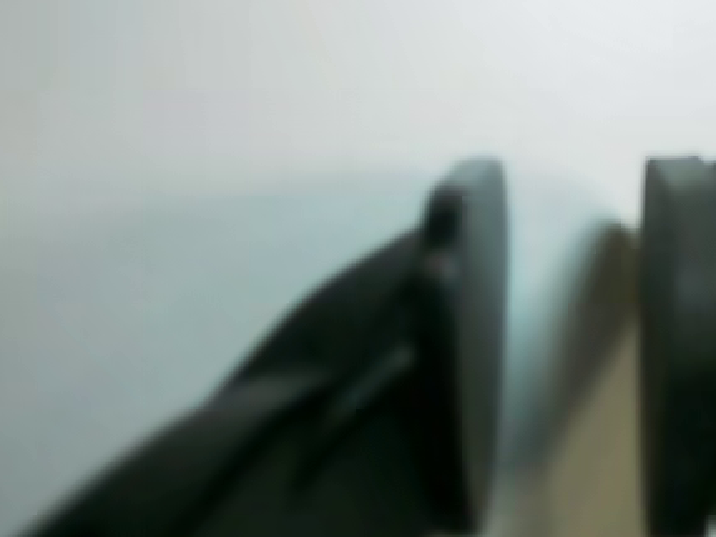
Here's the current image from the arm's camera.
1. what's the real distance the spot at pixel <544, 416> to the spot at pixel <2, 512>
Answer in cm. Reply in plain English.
In the real scene, the spot at pixel <544, 416> and the spot at pixel <2, 512> are separated by 7.0 centimeters, point to point.
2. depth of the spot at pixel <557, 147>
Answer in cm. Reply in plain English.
In this image, the depth of the spot at pixel <557, 147> is roughly 12.1 centimeters.
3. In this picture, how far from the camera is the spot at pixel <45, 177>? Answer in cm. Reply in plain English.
The distance between the lens and the spot at pixel <45, 177> is 12.9 centimeters.
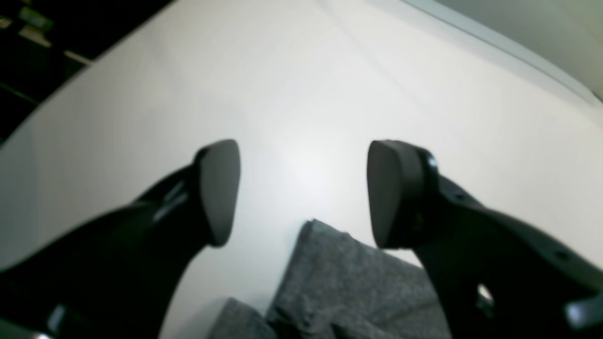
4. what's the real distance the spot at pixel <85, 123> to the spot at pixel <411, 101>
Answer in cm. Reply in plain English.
In the real scene, the spot at pixel <85, 123> and the spot at pixel <411, 101> are separated by 40.1 centimeters, point to point.
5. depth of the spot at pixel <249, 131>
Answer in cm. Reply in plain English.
In this image, the depth of the spot at pixel <249, 131> is roughly 29.2 centimeters.
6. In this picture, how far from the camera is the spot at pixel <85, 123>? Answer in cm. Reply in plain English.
The distance between the lens and the spot at pixel <85, 123> is 25.3 centimeters.
